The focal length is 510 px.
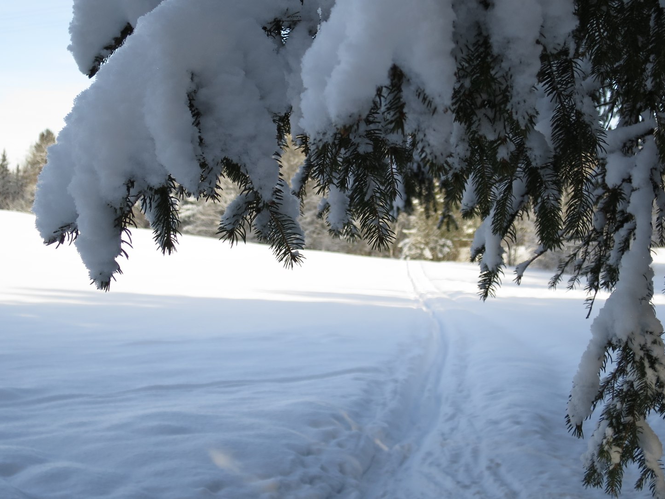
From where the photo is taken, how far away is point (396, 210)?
376 centimetres

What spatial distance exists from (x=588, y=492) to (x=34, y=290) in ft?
39.7

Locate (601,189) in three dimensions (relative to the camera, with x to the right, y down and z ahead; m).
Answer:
(1.41, -0.31, 2.58)

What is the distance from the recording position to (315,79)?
1.35 meters

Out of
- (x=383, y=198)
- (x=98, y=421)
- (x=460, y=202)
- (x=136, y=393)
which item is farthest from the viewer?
(x=136, y=393)

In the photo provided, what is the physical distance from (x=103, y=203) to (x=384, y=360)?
5581 millimetres

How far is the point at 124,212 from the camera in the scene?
1482 millimetres

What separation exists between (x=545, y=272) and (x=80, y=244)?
27.6 m

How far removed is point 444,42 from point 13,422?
4113 mm

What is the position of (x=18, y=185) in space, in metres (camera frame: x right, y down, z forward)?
(-30.25, -6.19, 51.58)

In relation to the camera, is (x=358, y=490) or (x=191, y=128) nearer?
(x=191, y=128)

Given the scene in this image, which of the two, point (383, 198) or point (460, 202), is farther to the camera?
point (460, 202)

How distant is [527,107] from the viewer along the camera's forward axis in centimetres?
145

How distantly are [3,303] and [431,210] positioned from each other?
919 centimetres

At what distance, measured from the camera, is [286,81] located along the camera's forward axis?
1596mm

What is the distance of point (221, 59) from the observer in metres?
1.45

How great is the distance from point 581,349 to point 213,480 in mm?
5876

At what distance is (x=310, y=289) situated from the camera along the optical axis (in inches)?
598

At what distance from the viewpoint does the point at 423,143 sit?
1.43 metres

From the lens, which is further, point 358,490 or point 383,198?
point 358,490

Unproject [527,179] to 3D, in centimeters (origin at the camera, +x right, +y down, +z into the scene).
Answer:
(77, -28, 197)

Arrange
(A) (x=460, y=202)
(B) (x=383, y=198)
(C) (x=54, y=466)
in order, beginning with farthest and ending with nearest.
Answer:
(C) (x=54, y=466) > (A) (x=460, y=202) > (B) (x=383, y=198)

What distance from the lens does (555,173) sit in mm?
1898
